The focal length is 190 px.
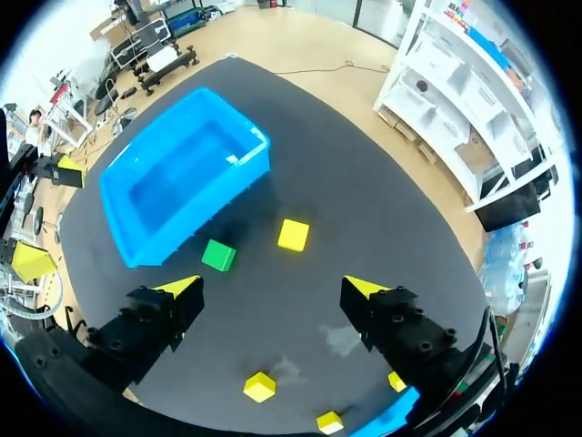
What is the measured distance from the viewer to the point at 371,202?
25.0cm

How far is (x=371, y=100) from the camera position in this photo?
1201 mm

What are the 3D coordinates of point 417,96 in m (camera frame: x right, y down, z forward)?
(0.884, -0.743, 0.821)

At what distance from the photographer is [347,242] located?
237 mm

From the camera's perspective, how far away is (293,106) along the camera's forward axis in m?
0.302

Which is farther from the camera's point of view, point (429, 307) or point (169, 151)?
point (169, 151)

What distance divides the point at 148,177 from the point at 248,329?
0.936 ft

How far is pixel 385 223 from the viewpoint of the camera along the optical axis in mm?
242

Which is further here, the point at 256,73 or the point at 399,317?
the point at 256,73

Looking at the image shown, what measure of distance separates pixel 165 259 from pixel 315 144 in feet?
0.922

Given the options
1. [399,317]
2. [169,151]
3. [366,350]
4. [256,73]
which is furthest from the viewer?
[256,73]

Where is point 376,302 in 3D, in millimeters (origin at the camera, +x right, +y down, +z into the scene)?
(39, 36, 64)

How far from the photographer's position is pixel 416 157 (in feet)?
3.504

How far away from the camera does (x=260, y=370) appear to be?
19.4 centimetres

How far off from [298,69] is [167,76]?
1387 millimetres

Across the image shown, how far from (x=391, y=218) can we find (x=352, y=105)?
1.302m

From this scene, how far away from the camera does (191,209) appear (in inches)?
7.54

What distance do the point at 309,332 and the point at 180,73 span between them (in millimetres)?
2257

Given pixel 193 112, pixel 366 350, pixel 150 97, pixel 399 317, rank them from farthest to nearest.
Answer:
pixel 150 97 > pixel 193 112 > pixel 366 350 > pixel 399 317

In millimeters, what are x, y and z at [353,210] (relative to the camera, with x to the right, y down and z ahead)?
(100, -3, 248)

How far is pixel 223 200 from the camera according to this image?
0.235 metres

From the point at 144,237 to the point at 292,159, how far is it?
0.257 meters

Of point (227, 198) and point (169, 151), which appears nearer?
point (227, 198)
